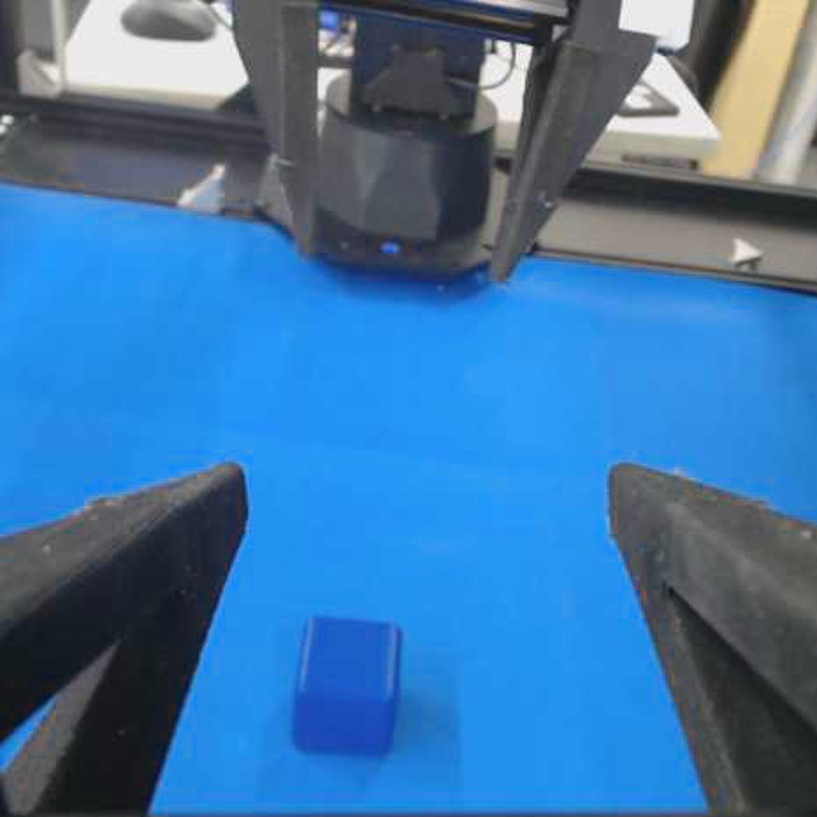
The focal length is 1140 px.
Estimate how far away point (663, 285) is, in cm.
80.0
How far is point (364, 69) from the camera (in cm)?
74.7
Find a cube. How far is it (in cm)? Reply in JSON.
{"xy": [348, 682], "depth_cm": 44.1}
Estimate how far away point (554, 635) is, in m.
0.53
